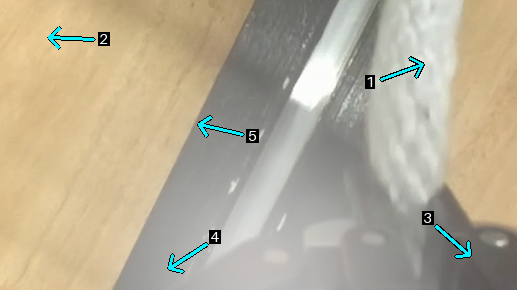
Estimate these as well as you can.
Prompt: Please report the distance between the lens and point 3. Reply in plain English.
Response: From the look of it, point 3 is 12.3 cm from the camera.

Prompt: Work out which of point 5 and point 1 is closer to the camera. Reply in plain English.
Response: Between point 5 and point 1, the lens is nearest to point 1.

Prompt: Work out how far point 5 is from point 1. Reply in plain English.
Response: Point 5 and point 1 are 12.4 cm apart.

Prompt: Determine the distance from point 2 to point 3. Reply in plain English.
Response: Measured in 3D, the distance from point 2 to point 3 is 23.6 cm.

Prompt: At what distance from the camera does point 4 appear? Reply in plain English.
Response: Seen from the camera, point 4 lies at a depth of 25.7 cm.

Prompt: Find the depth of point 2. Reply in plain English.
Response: Point 2 appears at a camera distance of 30.7 cm.

